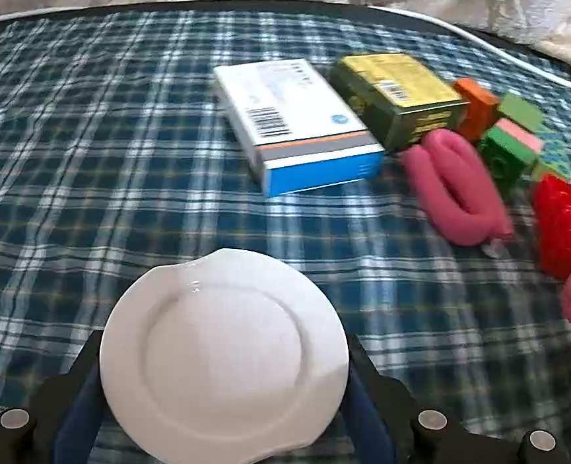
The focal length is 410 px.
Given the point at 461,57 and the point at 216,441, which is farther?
the point at 461,57

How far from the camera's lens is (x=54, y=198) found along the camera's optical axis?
181 mm

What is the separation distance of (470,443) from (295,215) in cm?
13.8

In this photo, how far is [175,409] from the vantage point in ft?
0.296

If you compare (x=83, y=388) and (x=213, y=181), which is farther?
(x=213, y=181)

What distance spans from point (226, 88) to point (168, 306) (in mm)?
158

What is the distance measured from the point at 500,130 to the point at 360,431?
20.0cm

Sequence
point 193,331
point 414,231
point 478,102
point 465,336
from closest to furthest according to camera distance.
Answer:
point 193,331 < point 465,336 < point 414,231 < point 478,102

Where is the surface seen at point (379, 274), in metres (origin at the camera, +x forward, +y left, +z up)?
(0.175, -0.042, -0.018)

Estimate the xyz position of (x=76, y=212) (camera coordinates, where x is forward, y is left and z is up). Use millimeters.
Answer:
(178, 101, 9)

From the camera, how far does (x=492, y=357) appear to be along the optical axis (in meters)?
0.155

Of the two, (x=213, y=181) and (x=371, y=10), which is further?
(x=371, y=10)

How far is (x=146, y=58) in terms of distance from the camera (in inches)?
11.08

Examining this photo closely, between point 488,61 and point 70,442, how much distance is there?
46.0 centimetres

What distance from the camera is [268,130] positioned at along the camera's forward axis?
0.661ft

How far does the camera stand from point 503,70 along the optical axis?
36.1cm

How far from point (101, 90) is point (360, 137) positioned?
176 millimetres

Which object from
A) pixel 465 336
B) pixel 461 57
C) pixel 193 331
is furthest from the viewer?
pixel 461 57

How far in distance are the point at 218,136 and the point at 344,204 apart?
0.082 metres

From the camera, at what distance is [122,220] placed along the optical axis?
17.8 centimetres

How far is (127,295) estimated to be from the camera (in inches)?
4.17

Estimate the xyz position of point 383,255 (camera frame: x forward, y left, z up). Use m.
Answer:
(0.182, -0.045, -0.011)

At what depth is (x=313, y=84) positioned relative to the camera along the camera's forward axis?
237 mm
